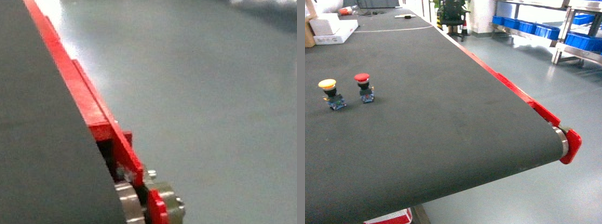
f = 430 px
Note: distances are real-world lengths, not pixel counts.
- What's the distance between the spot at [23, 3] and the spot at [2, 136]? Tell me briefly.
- Somewhere around 59.3 cm.
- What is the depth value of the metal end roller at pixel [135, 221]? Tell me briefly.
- Depth: 43.6 cm.
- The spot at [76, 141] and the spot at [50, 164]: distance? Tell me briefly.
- Looks like 5.3 cm.
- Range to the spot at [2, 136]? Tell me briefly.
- I'd estimate 52.0 cm.
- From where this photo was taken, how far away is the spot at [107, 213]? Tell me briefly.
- It's about 42.6 cm away.
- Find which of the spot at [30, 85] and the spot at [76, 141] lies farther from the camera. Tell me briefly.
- The spot at [30, 85], by depth.
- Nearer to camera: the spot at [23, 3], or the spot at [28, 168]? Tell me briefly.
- I'd say the spot at [28, 168].
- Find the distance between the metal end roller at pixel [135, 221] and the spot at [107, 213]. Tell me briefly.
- It's about 3.1 cm.
